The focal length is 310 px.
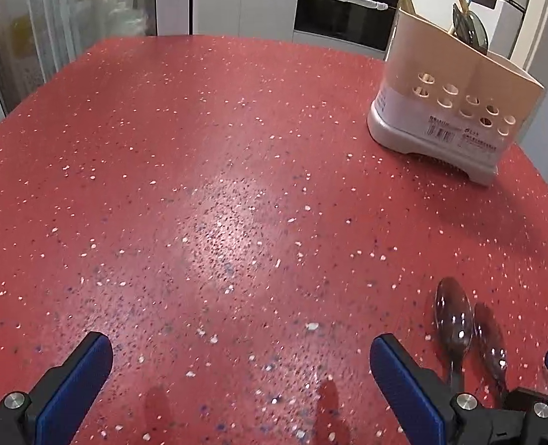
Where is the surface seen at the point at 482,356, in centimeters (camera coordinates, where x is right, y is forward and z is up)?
(10.8, 12.1, -6.4)

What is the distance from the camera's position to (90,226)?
143 millimetres

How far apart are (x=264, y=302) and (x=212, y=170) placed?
0.09 metres

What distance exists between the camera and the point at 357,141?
0.23 m

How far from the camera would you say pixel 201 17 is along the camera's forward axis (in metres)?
1.64

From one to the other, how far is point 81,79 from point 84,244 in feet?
0.85

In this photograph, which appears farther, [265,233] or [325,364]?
[265,233]

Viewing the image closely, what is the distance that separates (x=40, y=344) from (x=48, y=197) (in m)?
0.10

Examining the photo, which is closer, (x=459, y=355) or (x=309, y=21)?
(x=459, y=355)

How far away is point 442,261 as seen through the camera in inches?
6.41

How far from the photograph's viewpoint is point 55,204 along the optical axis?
15.0cm

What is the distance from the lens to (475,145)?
0.23 metres

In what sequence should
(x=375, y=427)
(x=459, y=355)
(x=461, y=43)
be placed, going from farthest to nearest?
(x=461, y=43)
(x=459, y=355)
(x=375, y=427)

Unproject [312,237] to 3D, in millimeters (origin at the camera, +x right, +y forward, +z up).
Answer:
(20, 159, -8)

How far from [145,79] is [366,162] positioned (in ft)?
0.76

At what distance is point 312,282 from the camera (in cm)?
14.1

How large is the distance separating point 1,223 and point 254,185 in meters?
0.16

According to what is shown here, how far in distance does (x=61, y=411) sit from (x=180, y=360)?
55mm

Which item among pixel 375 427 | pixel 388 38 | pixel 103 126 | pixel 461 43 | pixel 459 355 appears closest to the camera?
pixel 375 427

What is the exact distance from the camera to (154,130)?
20.9 centimetres

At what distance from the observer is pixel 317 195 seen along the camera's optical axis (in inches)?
7.18

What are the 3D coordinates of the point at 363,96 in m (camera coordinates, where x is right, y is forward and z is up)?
(0.099, 0.309, 0.138)

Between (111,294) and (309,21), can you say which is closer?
(111,294)
